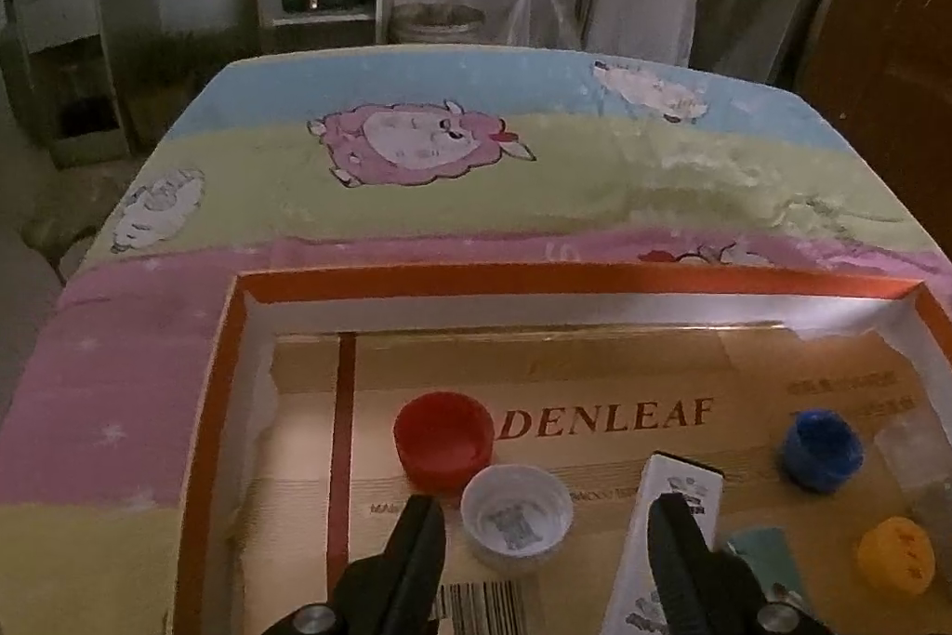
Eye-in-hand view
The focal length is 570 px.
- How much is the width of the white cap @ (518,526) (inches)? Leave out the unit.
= 1.2
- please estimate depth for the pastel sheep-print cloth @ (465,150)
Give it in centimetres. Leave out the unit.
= 30.4
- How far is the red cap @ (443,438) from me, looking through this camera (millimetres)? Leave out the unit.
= 169
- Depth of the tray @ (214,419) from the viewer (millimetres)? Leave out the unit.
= 145
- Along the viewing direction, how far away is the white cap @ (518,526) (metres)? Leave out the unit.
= 0.153
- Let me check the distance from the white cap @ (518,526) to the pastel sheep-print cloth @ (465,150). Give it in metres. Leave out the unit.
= 0.226
